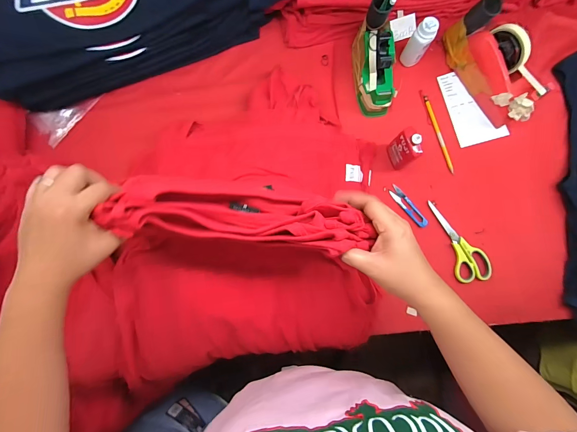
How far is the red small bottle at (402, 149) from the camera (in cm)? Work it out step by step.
Endpoints: (388, 158), (421, 136)
Physical span: about 7.8 cm
Apparent span = sqrt((421 - 388)^2 + (158 - 136)^2) = 40 px
Focal length: about 290 px
Depth = focal length * physical span / apparent span = 290 * 7.8 / 40 = 56.5 cm
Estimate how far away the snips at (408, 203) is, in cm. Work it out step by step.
Endpoints: (392, 186), (427, 225)
Physical span: about 11.0 cm
Apparent span = sqrt((427 - 392)^2 + (225 - 186)^2) = 52 px
Depth = focal length * physical span / apparent span = 290 * 11.0 / 52 = 61.3 cm
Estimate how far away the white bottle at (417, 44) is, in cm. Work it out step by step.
Endpoints: (435, 17), (404, 66)
Physical span: about 11.7 cm
Apparent span = sqrt((435 - 404)^2 + (66 - 17)^2) = 58 px
Depth = focal length * physical span / apparent span = 290 * 11.7 / 58 = 58.5 cm
